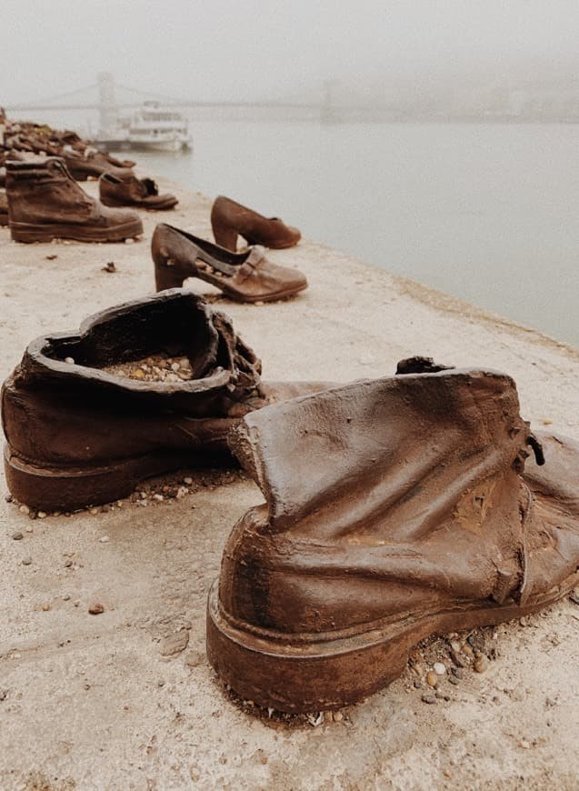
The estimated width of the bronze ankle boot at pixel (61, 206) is 0.4 feet.
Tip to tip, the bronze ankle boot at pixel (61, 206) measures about 0.8 feet.
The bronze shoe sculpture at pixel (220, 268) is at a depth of 5.3 feet.
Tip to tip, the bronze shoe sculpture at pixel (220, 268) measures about 0.8 feet.
